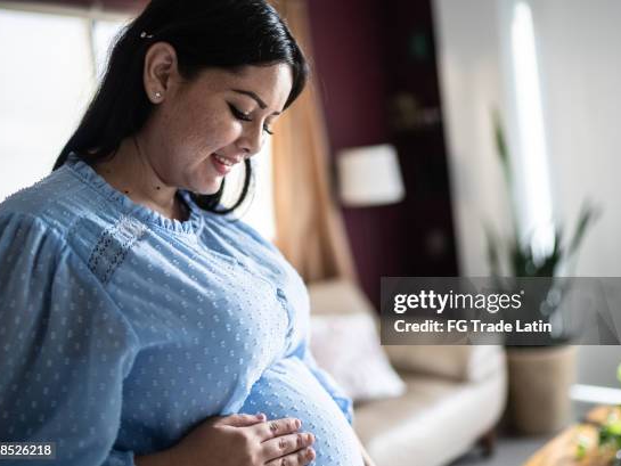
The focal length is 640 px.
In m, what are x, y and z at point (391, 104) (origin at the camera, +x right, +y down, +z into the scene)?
(0.46, -0.74, 3.66)

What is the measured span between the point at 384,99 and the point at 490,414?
1.92m

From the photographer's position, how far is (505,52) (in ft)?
10.2

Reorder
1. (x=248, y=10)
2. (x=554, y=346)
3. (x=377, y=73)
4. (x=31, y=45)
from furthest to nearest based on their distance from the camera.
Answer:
(x=377, y=73) > (x=554, y=346) > (x=31, y=45) > (x=248, y=10)

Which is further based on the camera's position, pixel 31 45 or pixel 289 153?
pixel 289 153

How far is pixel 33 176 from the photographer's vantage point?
7.36 feet

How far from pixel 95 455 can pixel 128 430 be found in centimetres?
8

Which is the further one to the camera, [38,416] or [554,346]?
[554,346]

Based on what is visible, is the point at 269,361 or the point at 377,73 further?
the point at 377,73

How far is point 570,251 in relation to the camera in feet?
9.01

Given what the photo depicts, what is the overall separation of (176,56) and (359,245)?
9.20 feet

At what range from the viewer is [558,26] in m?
3.00

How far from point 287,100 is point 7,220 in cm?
41

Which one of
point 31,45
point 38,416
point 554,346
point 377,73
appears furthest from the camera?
point 377,73

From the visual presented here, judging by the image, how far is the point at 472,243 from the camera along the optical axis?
332 centimetres

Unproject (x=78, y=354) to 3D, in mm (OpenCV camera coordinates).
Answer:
(-244, 128, 676)

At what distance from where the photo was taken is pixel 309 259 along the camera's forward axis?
3059 mm

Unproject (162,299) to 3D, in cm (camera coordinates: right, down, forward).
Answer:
(-17, 7, 72)

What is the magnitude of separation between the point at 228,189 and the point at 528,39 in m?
2.50

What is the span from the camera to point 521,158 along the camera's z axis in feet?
10.3

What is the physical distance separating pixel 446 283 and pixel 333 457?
2.96 ft

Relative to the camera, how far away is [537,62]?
3.10 metres

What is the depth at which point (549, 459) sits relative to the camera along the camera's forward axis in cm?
183
